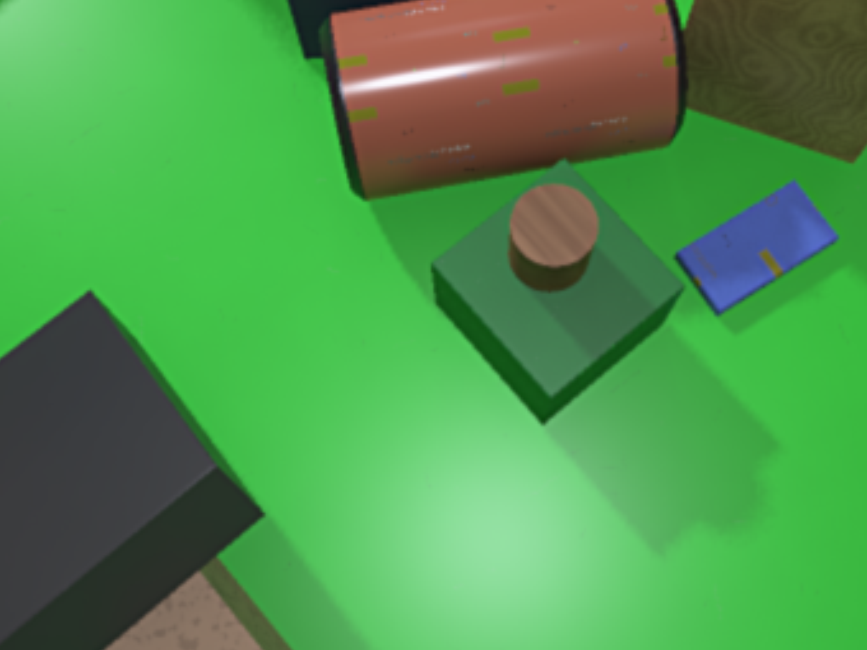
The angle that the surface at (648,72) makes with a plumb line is 52 deg.
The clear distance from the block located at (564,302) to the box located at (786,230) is 1.8 centimetres.
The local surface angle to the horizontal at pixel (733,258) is 0 deg.
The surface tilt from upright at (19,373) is 58 deg.
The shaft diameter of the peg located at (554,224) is 2.8 centimetres.
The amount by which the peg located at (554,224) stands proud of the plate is 2.5 centimetres.
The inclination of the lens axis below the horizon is 73 deg.
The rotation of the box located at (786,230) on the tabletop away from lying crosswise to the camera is 32 deg.
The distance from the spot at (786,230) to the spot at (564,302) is 10.3 centimetres.
